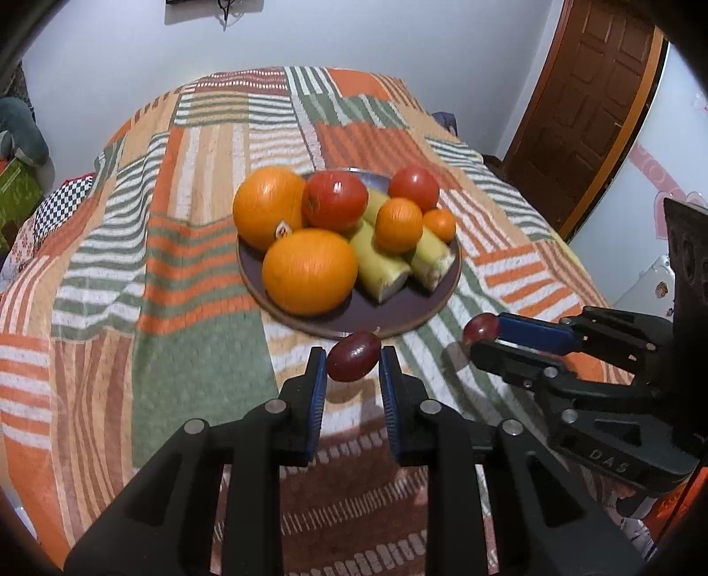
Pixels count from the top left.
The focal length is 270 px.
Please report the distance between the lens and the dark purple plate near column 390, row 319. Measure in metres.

Estimated at 0.189 metres.

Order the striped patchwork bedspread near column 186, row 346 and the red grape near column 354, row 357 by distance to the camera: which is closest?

The red grape is nearer.

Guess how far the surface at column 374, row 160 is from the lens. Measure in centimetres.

33.9 centimetres or so.

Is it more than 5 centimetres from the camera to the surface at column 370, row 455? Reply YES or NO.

YES

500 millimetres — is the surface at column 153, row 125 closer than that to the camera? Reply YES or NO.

YES

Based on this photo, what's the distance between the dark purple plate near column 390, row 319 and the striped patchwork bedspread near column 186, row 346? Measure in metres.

About 0.147 metres.

